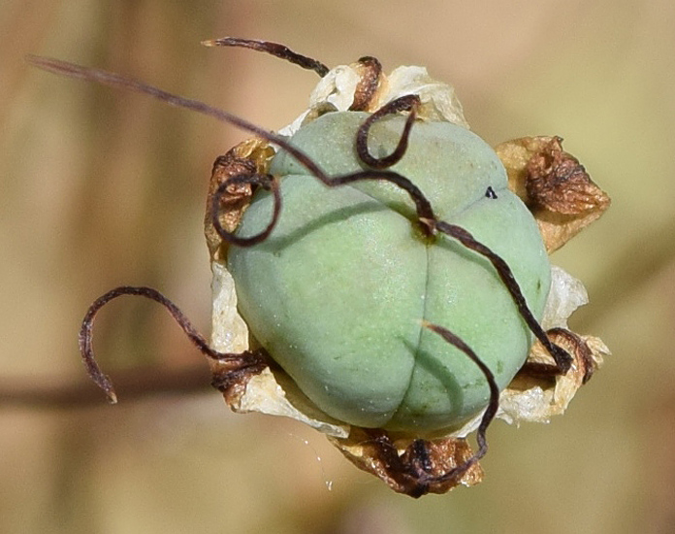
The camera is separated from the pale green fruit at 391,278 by 2.6 centimeters.
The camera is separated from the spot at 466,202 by 2.7 centimeters.
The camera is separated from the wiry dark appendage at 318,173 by 2.4 centimeters.
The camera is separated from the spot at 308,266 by 2.6 centimeters.
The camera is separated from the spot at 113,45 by 3.8 centimeters.
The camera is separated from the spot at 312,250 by 2.6 centimeters.
